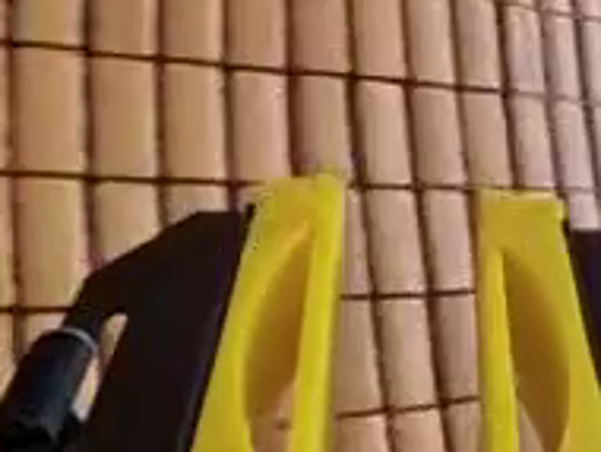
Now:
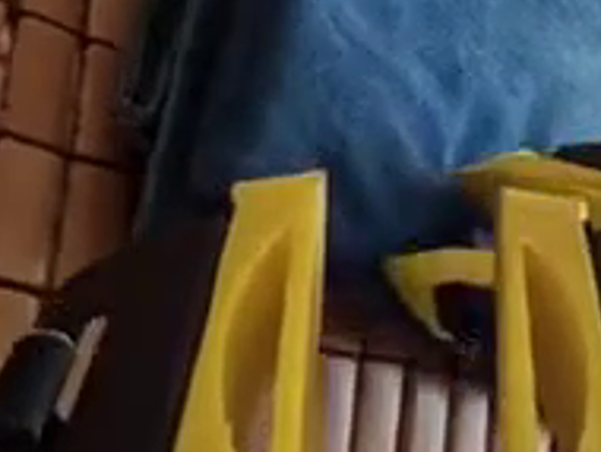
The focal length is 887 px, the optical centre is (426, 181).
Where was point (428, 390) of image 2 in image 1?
out of view
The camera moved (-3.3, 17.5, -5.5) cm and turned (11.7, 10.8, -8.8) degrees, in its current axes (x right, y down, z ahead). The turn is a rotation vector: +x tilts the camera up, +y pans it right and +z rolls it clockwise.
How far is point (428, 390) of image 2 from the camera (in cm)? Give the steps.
In image 1: out of view, so can't triangulate
Depth ≈ 36.6 cm
